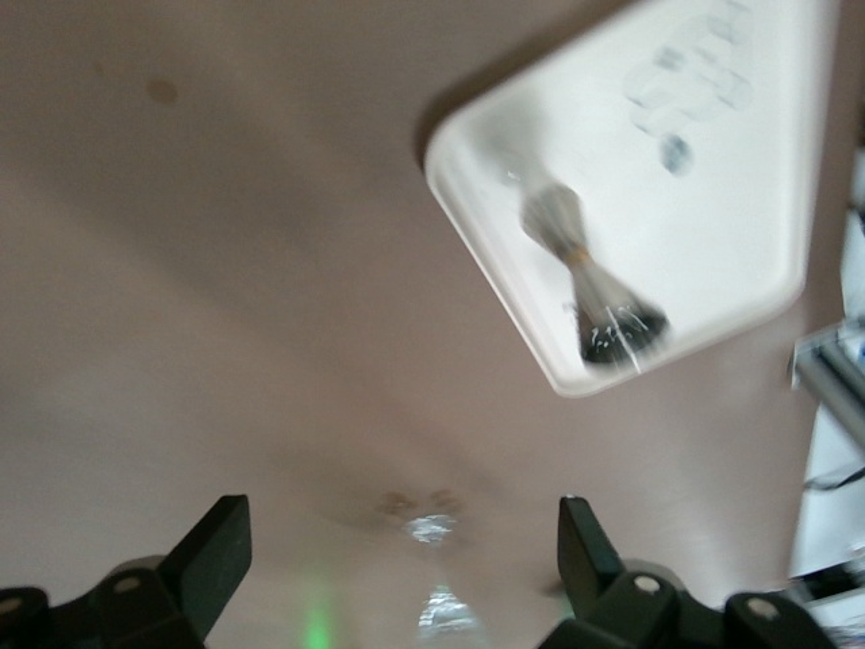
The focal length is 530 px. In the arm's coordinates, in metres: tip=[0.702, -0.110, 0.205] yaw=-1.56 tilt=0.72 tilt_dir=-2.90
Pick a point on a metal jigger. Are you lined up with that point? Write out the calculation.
Metal jigger: pixel (619, 325)
Going straight down, the gripper lands at: (345, 194)
Offset right in the image: about 0.122 m
Offset up in the image: about -0.021 m
Image right, in the arm's axes = (cos(yaw), sin(yaw)) = (cos(-1.56), sin(-1.56)) = (0.011, -1.000)
Image up, in the arm's axes = (-sin(yaw), cos(yaw)) = (1.000, 0.011)
Move = offset right * image right + offset up * image up = 0.122 * (0.011, -1.000) + (-0.021) * (1.000, 0.011) = (-0.020, -0.122) m
Target = tip + move = (0.702, -0.110) + (-0.020, -0.122) = (0.682, -0.232) m
Distance to move = sqrt((-0.020)^2 + (-0.122)^2) = 0.124 m
Lined up (within 0.02 m)? 0.124 >= 0.02, so no
